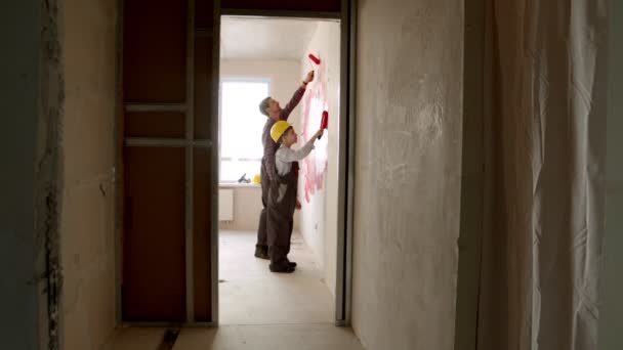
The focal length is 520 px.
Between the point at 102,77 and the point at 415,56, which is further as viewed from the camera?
the point at 102,77

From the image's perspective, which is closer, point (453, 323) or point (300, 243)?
point (453, 323)

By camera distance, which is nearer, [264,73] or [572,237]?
[572,237]

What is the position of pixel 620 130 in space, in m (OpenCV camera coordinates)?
(0.67, -0.10, 1.12)

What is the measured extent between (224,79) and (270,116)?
2795mm

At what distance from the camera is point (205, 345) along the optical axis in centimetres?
311

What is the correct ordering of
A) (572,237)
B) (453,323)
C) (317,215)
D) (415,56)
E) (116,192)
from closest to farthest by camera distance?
(572,237), (453,323), (415,56), (116,192), (317,215)

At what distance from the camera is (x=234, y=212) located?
7449 millimetres

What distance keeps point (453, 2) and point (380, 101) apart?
3.50ft

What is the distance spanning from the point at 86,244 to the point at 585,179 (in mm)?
2515

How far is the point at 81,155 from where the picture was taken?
2707 millimetres

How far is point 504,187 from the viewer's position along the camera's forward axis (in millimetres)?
1383

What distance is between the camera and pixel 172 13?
11.0 feet

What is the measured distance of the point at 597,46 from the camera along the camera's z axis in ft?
3.35

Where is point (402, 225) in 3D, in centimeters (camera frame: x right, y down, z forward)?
(38, 21, 218)

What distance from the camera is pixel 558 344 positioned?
1.12 m

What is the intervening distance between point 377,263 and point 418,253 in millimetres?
762

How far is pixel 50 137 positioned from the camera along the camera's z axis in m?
0.81

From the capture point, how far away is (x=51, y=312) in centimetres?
83

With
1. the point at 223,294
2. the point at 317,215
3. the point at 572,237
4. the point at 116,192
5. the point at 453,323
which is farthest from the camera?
the point at 317,215

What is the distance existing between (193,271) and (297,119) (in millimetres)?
4272

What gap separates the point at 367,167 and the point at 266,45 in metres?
4.03

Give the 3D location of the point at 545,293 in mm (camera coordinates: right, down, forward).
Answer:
(508, 257, 1128)
